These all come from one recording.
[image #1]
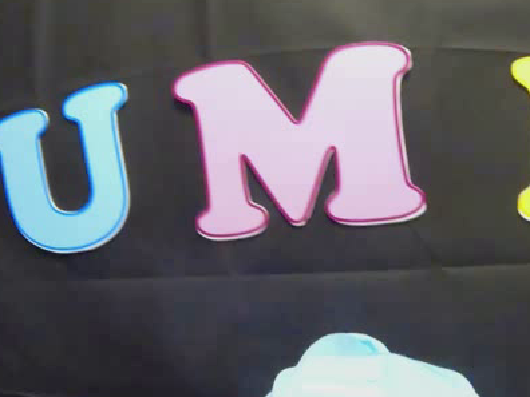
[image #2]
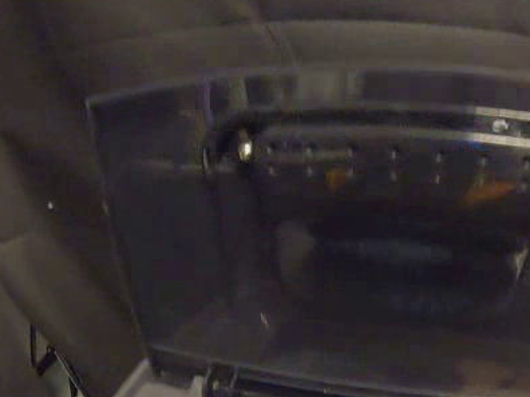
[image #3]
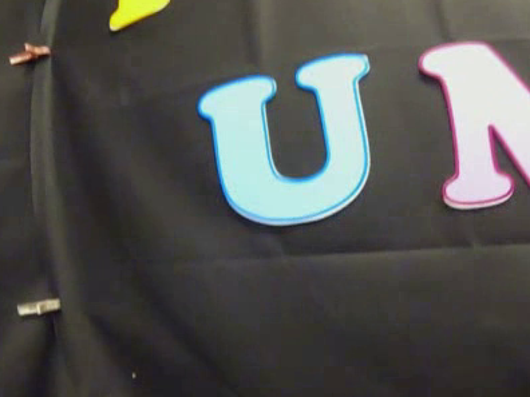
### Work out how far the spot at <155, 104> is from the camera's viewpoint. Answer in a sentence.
I'd estimate 89.0 cm.

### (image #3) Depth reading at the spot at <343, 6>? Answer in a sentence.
The camera is 72.8 cm from the spot at <343, 6>.

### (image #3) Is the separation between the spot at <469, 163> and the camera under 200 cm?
Yes

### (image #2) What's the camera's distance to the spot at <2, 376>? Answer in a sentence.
The spot at <2, 376> sits about 80.3 cm away.

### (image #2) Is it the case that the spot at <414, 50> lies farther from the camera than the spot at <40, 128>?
No

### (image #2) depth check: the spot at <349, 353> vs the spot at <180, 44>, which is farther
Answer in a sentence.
The spot at <180, 44> is farther.

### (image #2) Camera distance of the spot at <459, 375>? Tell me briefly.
Roughly 21.1 cm from the viewpoint.

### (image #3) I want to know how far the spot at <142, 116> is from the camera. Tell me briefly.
Maybe 90.1 cm.

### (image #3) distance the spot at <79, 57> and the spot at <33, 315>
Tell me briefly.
About 73.4 cm.

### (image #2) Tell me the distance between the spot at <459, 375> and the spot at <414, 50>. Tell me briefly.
~38.8 cm

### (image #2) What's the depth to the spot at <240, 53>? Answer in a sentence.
It's 51.2 cm away.

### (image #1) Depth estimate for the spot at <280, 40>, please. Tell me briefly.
Looks like 62.3 cm.

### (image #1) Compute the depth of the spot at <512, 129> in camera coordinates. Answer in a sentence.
The spot at <512, 129> sits about 56.1 cm away.

